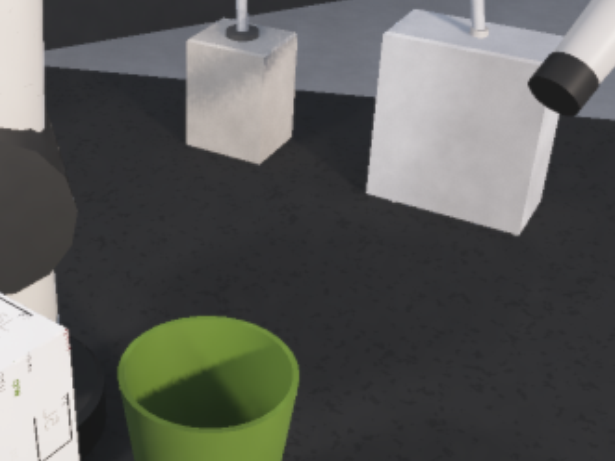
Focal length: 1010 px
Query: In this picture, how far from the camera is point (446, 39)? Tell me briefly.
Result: The camera is 0.772 m from point (446, 39).
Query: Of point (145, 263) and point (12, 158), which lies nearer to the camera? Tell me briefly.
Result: point (12, 158)
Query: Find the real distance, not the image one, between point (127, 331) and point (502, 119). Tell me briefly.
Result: Straight line: 0.321 m.
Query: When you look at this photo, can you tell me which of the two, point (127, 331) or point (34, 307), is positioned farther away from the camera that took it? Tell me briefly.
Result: point (127, 331)
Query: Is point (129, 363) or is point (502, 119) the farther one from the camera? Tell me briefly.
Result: Point (502, 119) is the farther one.
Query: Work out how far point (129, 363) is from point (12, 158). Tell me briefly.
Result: The distance is about 0.112 m.
